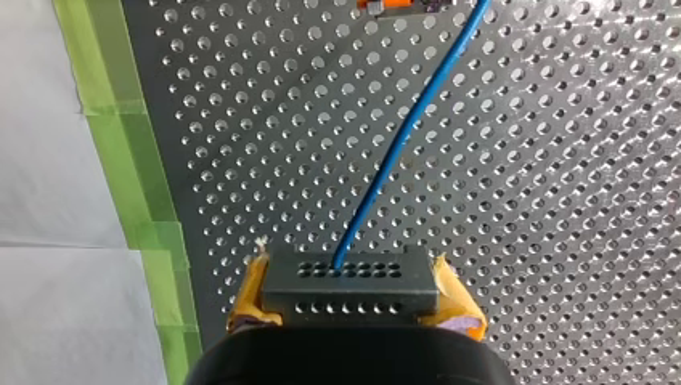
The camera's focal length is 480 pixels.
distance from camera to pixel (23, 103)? 0.377m.
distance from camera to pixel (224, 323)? 0.451m.
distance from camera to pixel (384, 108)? 0.357m.
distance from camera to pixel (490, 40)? 0.334m.
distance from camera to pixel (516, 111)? 0.352m.
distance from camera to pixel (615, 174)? 0.367m.
